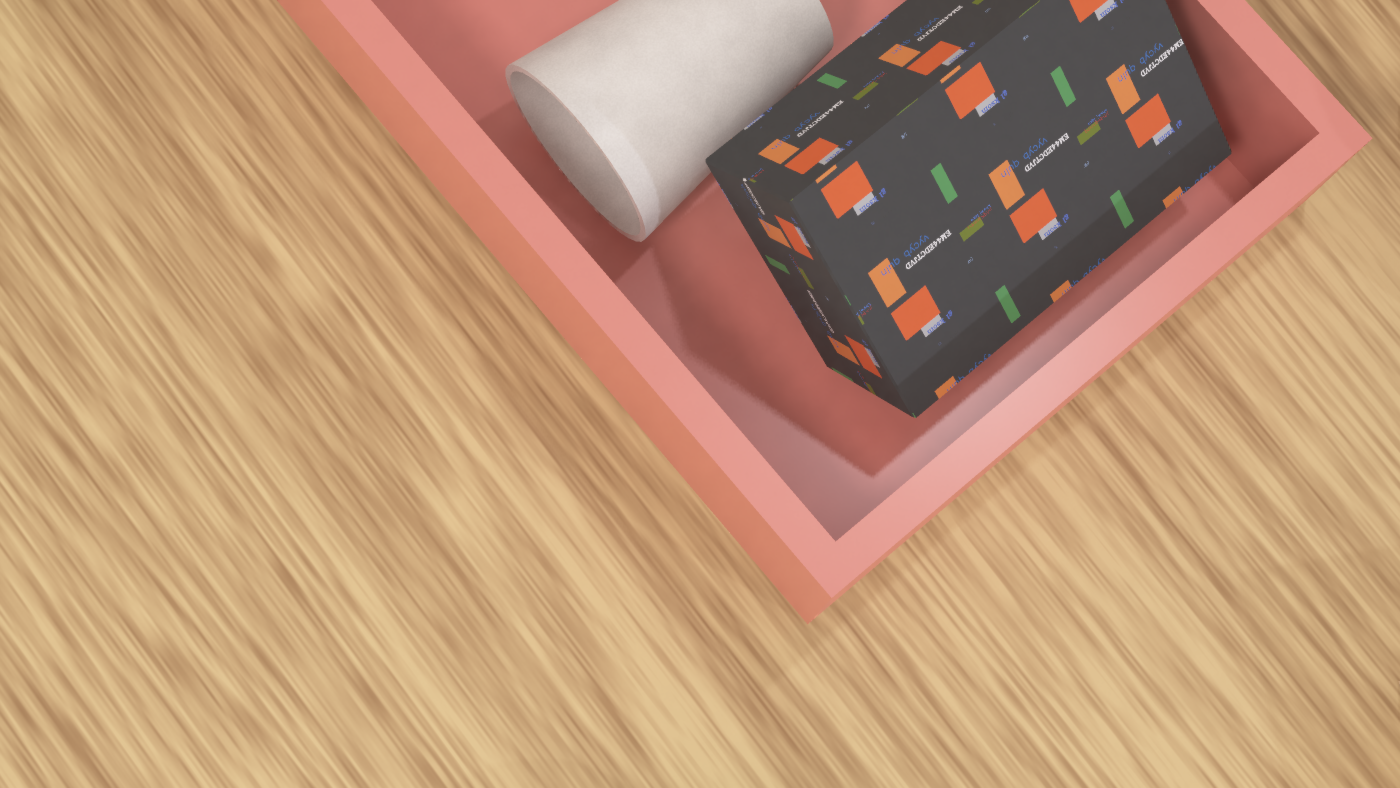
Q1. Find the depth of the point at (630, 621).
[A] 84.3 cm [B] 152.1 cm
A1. A

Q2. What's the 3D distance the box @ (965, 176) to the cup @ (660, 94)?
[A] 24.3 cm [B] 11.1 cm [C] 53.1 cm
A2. B

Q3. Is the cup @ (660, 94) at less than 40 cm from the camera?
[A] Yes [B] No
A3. B

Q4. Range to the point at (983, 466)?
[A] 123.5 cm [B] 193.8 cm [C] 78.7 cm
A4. C

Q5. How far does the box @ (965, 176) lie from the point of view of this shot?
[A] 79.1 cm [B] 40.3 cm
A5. A

